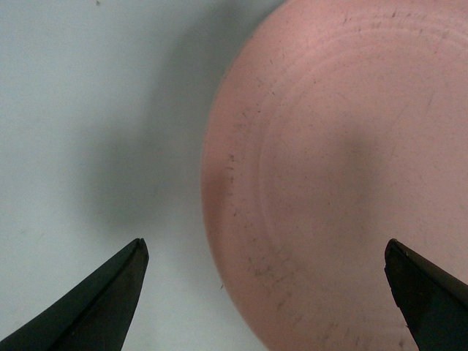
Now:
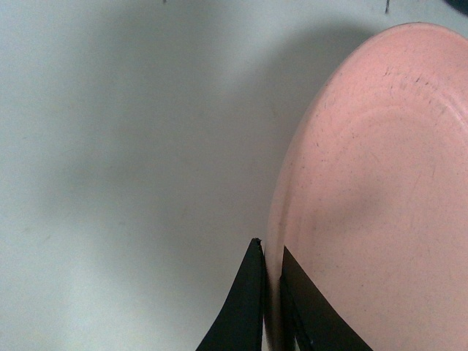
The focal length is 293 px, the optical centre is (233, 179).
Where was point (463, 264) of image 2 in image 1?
out of view
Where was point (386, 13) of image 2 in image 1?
out of view
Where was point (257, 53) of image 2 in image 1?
[200, 15]
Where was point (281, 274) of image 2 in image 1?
on the gripper
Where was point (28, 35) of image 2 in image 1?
out of view
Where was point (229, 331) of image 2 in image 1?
on the gripper
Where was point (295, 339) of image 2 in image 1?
on the gripper
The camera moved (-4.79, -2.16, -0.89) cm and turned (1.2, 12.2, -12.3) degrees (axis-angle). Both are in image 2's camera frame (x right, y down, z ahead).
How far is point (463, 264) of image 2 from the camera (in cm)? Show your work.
Match in image 1: out of view, so can't triangulate
Estimated depth ≈ 16.6 cm
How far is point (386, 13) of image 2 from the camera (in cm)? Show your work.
Match in image 1: out of view, so can't triangulate
Estimated depth ≈ 19.9 cm
